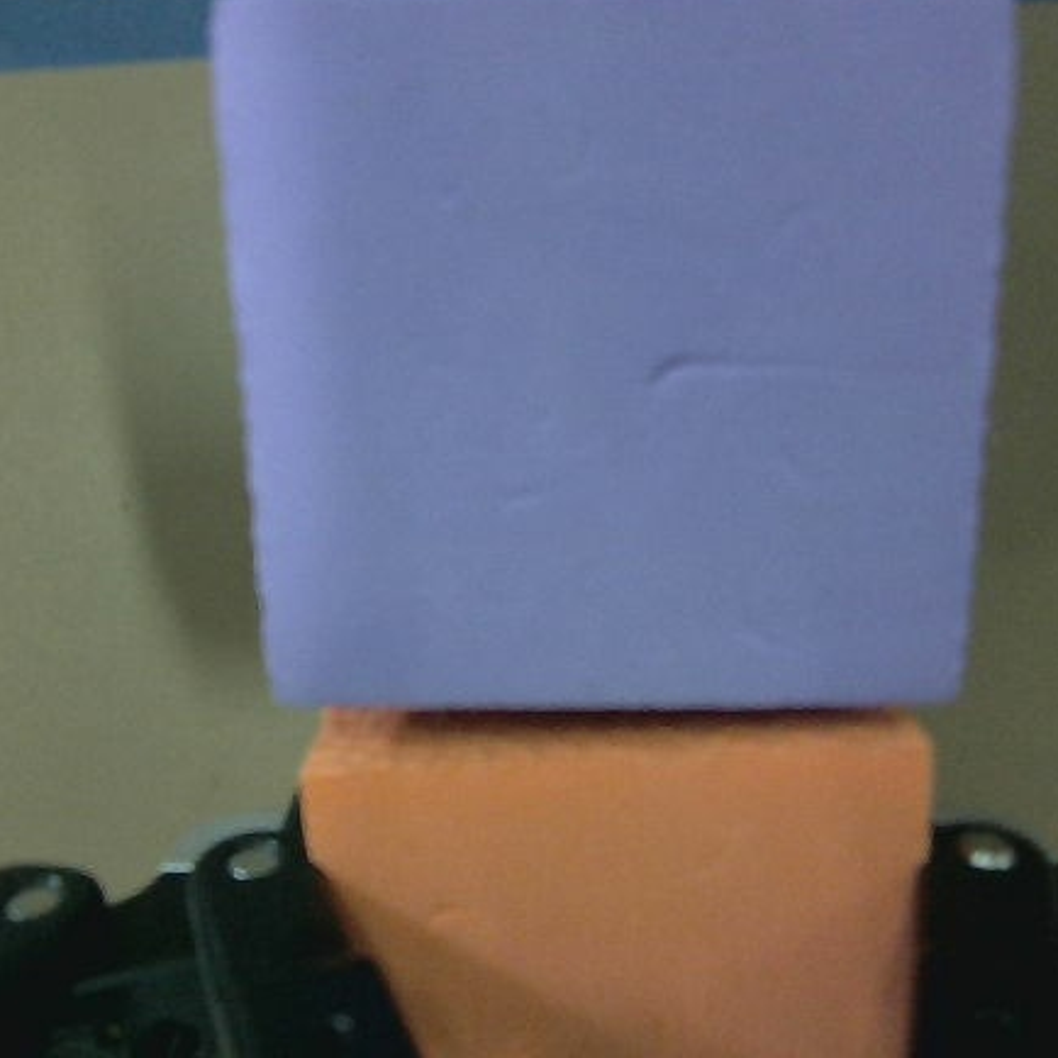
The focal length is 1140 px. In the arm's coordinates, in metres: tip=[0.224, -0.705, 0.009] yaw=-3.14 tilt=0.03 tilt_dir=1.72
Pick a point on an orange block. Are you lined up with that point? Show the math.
Orange block: pixel (617, 866)
Going straight down, the gripper lands at: (589, 745)
Error right in the picture ≈ -0.001 m
Error up in the picture ≈ 0.016 m, after correcting for the viewing angle (in raw pixels, the point is below the landing spot)
Picture right, in the arm's axes = (cos(yaw), sin(yaw)) = (cos(-3.14), sin(-3.14)) = (-1.000, -0.002)
Picture up, in the arm's axes = (-sin(yaw), cos(yaw)) = (0.002, -1.000)
Move = error right × picture right + error up × picture up = -0.001 × (-1.000, -0.002) + 0.016 × (0.002, -1.000) = (0.001, -0.016) m
Goal = tip + move = (0.224, -0.705) + (0.001, -0.016) = (0.225, -0.721) m
Length of the move = √(0.001² + (-0.016)²) = 0.016 m
Lined up (within 0.02 m)? 0.016 < 0.02, so yes
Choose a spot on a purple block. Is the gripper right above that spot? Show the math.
Purple block: pixel (613, 340)
Going straight down, the gripper lands at: (589, 745)
Error right in the picture ≈ -0.001 m
Error up in the picture ≈ 0.064 m
Picture right, in the arm's axes = (cos(yaw), sin(yaw)) = (cos(-3.14), sin(-3.14)) = (-1.000, -0.002)
Picture up, in the arm's axes = (-sin(yaw), cos(yaw)) = (0.002, -1.000)
Move = error right × picture right + error up × picture up = -0.001 × (-1.000, -0.002) + 0.064 × (0.002, -1.000) = (0.001, -0.064) m
Goal = tip + move = (0.224, -0.705) + (0.001, -0.064) = (0.225, -0.769) m
Length of the move = √(0.001² + (-0.064)²) = 0.064 m
Lined up (within 0.02 m)? 0.064 ≥ 0.02, so no
